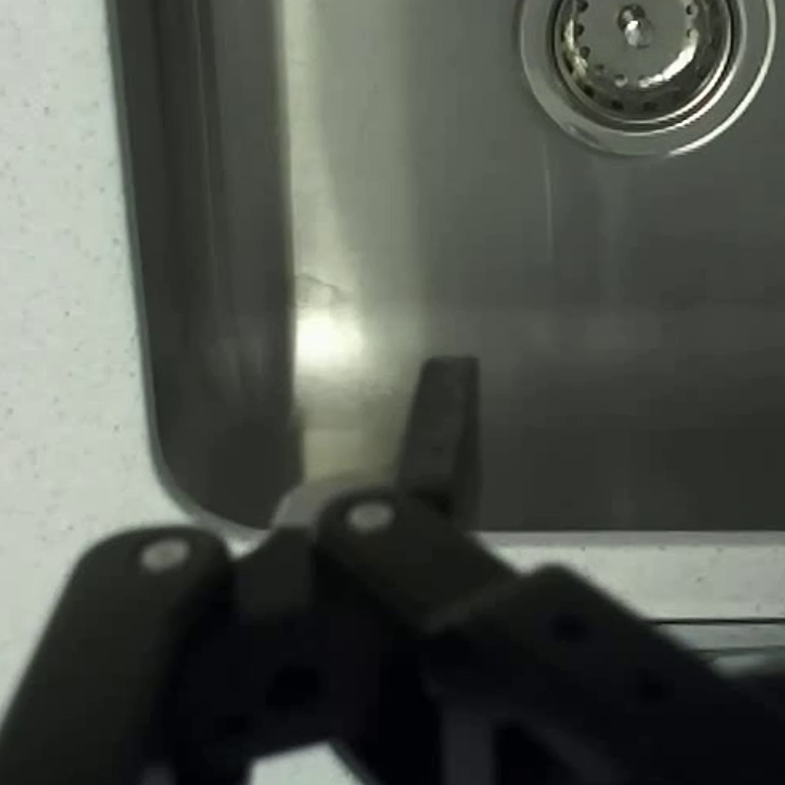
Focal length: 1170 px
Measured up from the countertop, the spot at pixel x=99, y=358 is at 0 mm.
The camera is 365 mm above the countertop.
